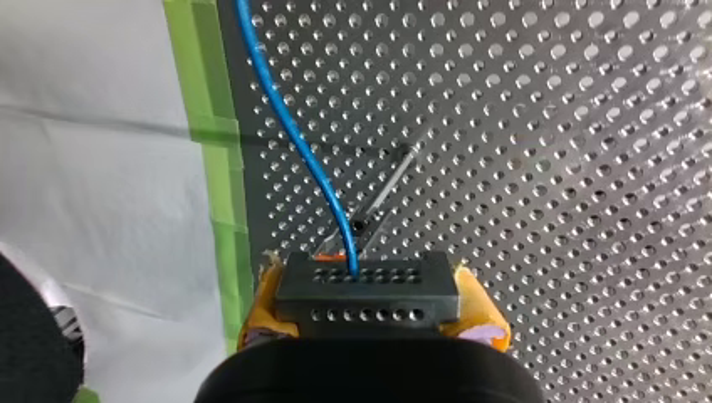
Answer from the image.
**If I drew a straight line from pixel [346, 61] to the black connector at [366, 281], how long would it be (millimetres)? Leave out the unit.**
298

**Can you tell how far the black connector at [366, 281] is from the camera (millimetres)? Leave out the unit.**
116

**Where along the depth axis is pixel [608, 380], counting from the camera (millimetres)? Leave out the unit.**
432

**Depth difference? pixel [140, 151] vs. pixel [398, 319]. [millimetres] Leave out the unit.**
383

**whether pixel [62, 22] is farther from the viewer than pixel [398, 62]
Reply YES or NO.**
YES

